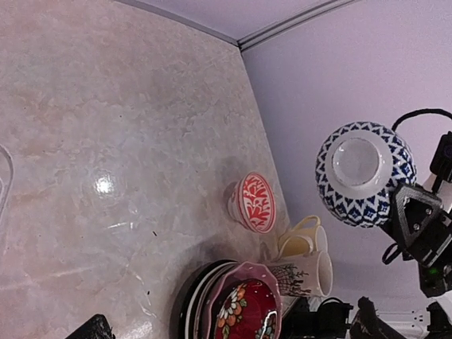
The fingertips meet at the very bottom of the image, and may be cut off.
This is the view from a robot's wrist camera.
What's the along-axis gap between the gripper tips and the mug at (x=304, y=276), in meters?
0.31 meters
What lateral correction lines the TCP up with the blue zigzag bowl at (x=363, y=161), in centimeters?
right by 12 centimeters
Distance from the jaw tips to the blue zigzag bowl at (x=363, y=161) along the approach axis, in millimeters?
162 millimeters
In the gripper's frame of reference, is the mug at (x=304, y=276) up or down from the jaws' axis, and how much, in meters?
down by 0.27 meters
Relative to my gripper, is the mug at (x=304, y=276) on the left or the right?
right
